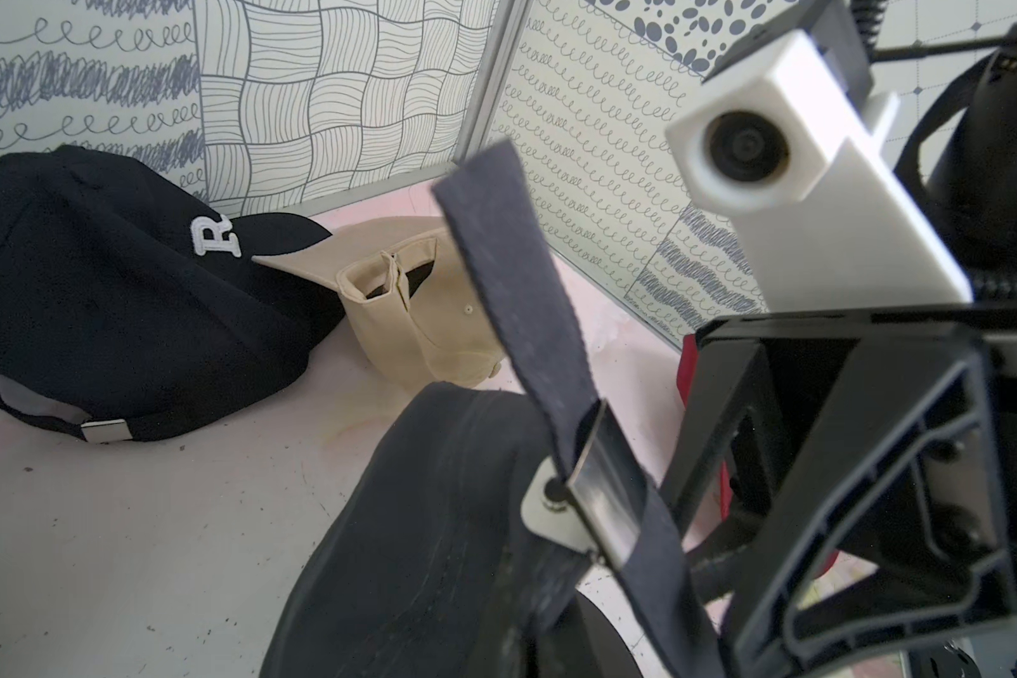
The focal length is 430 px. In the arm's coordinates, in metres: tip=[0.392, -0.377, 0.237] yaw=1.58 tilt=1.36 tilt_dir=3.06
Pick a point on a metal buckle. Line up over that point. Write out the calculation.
Metal buckle: pixel (602, 477)
Spot straight below the gripper: (531, 556)
Offset right in the image ≈ -0.002 m
Offset up in the image ≈ -0.003 m
Image right, in the arm's axes = (cos(yaw), sin(yaw)) = (cos(1.58), sin(1.58)) = (-0.009, 1.000)
Image up, in the arm's axes = (-sin(yaw), cos(yaw)) = (-1.000, -0.009)
Move = offset right × image right + offset up × image up = -0.002 × (-0.009, 1.000) + (-0.003) × (-1.000, -0.009) = (0.003, -0.002) m
New position = tip + move = (0.392, -0.377) + (0.003, -0.002) = (0.395, -0.379) m
Distance to move = √(0.003² + (-0.002)²) = 0.004 m
Lined up already (within 0.02 m)? 0.004 < 0.02, so yes
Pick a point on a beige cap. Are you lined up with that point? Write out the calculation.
Beige cap: pixel (406, 300)
Spot straight below the gripper: (531, 556)
Offset right in the image ≈ -0.048 m
Offset up in the image ≈ 0.174 m
Image right, in the arm's axes = (cos(yaw), sin(yaw)) = (cos(1.58), sin(1.58)) = (-0.009, 1.000)
Image up, in the arm's axes = (-sin(yaw), cos(yaw)) = (-1.000, -0.009)
Move = offset right × image right + offset up × image up = -0.048 × (-0.009, 1.000) + 0.174 × (-1.000, -0.009) = (-0.174, -0.050) m
New position = tip + move = (0.392, -0.377) + (-0.174, -0.050) = (0.218, -0.427) m
Distance to move = √((-0.174)² + (-0.050)²) = 0.181 m
Lined up (within 0.02 m)? 0.181 ≥ 0.02, so no
